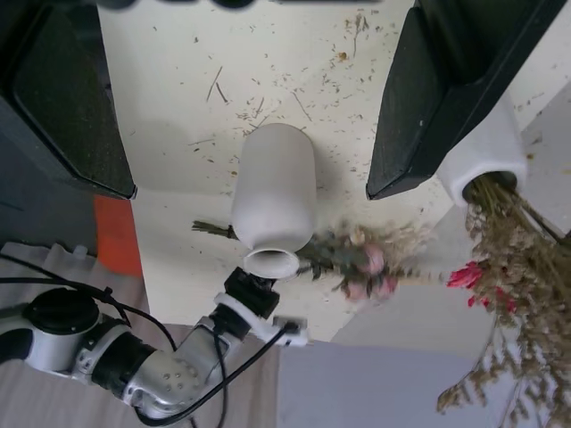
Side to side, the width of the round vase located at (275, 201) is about 7.0cm.
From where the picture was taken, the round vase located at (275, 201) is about 27.9cm away.
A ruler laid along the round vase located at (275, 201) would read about 14.4cm.
